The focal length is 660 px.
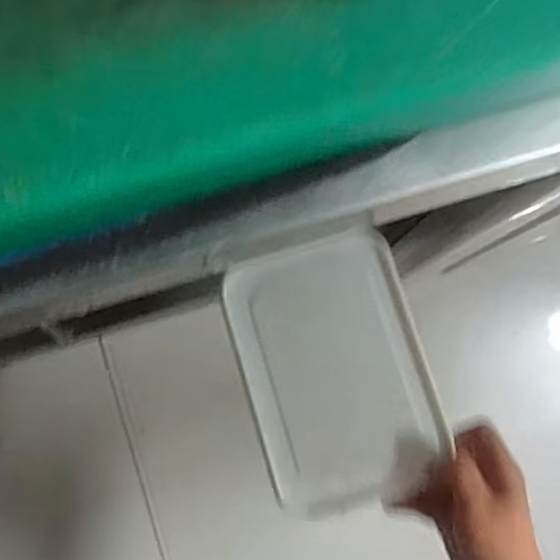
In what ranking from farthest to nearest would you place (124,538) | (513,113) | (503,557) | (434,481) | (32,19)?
(124,538), (434,481), (503,557), (513,113), (32,19)

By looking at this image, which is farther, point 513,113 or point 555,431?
point 555,431

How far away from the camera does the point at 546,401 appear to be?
3.706 ft

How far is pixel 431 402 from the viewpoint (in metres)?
0.527

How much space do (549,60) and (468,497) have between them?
334 mm

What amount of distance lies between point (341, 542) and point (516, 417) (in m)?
0.391

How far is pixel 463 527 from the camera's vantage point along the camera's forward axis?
0.475m

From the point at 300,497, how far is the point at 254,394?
87 mm

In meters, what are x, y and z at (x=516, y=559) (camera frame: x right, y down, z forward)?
(0.166, 0.196, 0.456)

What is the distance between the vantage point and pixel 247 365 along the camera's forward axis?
53.0 cm

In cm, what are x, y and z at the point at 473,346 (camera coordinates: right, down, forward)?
(35.2, 12.1, 118.8)

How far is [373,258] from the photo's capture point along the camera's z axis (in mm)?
547

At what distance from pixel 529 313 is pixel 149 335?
0.648 metres

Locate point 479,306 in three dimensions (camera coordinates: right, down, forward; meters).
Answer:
(0.361, 0.048, 1.182)

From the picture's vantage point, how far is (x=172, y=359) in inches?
40.01

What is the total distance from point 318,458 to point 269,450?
39 millimetres

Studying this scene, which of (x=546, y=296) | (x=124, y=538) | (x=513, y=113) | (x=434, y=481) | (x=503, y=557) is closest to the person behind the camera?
(x=513, y=113)

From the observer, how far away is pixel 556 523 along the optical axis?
1.116 metres

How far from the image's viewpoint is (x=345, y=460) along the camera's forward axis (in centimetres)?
51.6

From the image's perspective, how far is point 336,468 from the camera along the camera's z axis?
1.683ft

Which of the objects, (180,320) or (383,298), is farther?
(180,320)

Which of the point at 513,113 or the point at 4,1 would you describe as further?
the point at 513,113

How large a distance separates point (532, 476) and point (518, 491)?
0.731m
